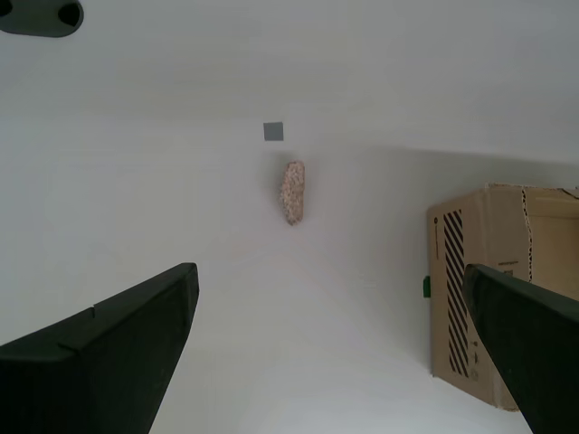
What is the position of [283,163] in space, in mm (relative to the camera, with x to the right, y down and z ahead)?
(-14, -67, 418)

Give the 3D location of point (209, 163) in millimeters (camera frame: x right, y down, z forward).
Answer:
(-98, -66, 407)

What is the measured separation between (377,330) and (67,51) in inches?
18.73

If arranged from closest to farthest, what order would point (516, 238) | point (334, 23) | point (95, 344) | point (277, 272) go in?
point (95, 344)
point (516, 238)
point (277, 272)
point (334, 23)

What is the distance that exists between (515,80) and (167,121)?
451mm

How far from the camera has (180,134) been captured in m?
0.407

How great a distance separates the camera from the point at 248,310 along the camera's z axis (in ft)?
1.284

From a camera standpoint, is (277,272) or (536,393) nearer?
(536,393)

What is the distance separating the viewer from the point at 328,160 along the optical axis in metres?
0.426

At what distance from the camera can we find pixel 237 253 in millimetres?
398

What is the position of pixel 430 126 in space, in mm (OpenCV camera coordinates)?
(170, -119, 448)

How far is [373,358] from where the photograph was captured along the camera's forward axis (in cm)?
40.3

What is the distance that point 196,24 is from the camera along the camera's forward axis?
42.7 centimetres

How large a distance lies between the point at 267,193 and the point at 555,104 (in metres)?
0.407

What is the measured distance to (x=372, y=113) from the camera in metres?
0.440

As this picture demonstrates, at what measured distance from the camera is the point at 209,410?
0.370 m

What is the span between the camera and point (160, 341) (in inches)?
3.27

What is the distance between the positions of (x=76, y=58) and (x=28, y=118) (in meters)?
0.087

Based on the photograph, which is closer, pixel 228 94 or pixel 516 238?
pixel 516 238

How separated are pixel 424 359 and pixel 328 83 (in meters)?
0.348

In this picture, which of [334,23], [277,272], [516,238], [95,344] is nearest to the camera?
[95,344]

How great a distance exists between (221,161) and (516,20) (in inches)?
17.52

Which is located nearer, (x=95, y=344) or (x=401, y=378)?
(x=95, y=344)
